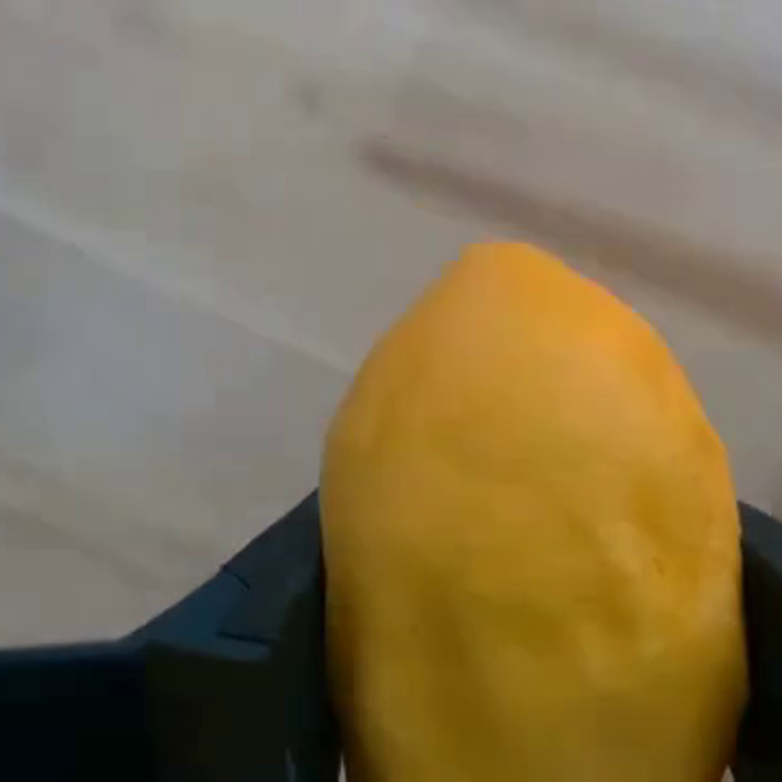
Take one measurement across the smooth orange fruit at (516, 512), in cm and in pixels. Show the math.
Actual size ≈ 4.7 cm
Edges: (322, 512), (735, 512)
Apparent size = 735 - 322 = 413 px
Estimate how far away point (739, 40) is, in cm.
15.8
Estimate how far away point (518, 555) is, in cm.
7.2
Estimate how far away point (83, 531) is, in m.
0.16
